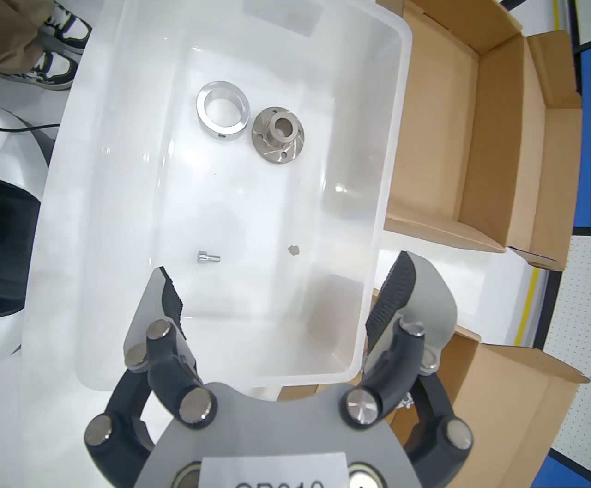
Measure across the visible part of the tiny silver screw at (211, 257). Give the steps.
Real size ≈ 2.2 cm
Edges: (197, 257), (220, 257)
Size in the image = 220 - 197 = 23 px
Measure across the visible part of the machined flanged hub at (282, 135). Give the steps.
Real size ≈ 5.7 cm
Edges: (251, 135), (304, 135)
Size in the image = 304 - 251 = 53 px
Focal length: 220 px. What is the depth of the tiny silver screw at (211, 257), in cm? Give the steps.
Distance = focal length × real size / size in the image = 220 × 2.2 / 23 = 21.0 cm
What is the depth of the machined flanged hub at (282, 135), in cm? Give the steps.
Distance = focal length × real size / size in the image = 220 × 5.7 / 53 = 23.7 cm
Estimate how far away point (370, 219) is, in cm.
17.7
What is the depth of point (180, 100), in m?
0.21
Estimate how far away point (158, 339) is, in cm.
7.5
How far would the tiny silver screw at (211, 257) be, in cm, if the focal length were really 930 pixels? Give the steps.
Distance = focal length × real size / size in the image = 930 × 2.2 / 23 = 89.0 cm
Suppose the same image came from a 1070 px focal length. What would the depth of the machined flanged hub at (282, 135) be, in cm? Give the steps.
Distance = focal length × real size / size in the image = 1070 × 5.7 / 53 = 115.1 cm
